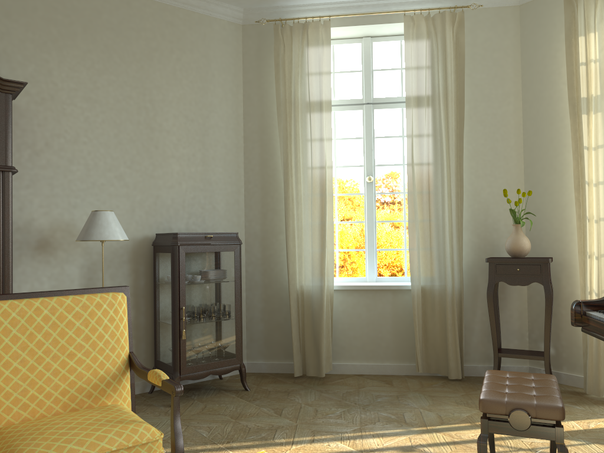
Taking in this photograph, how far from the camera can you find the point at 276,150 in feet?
17.1

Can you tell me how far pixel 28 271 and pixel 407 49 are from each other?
3792mm

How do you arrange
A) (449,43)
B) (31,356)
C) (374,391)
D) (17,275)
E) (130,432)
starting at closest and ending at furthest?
(130,432), (31,356), (17,275), (374,391), (449,43)

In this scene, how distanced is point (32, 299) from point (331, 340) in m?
3.05

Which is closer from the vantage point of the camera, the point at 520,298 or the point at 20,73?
the point at 20,73

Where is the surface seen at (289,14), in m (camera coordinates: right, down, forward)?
(-0.13, -2.10, 5.18)

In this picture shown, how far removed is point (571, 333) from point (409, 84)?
2.66 m

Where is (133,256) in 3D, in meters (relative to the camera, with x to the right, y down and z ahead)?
(-1.46, 0.26, 4.54)

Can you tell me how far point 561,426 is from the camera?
2327 mm

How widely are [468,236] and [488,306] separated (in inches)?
28.8

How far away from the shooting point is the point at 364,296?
5074mm

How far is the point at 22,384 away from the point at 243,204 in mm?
3174

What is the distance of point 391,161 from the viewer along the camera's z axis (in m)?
5.38

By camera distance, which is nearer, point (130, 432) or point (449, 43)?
point (130, 432)

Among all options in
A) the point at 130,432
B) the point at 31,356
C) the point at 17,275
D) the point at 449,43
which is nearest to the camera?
the point at 130,432

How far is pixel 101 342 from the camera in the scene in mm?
2496

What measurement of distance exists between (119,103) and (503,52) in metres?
3.56

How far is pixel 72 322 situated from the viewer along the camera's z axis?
243cm

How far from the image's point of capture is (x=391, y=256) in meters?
5.36

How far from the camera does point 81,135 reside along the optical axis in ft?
14.1

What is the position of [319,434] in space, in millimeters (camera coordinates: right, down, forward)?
(117, 1397, 3514)

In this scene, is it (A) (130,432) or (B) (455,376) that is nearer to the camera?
(A) (130,432)

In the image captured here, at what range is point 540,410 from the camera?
7.67ft
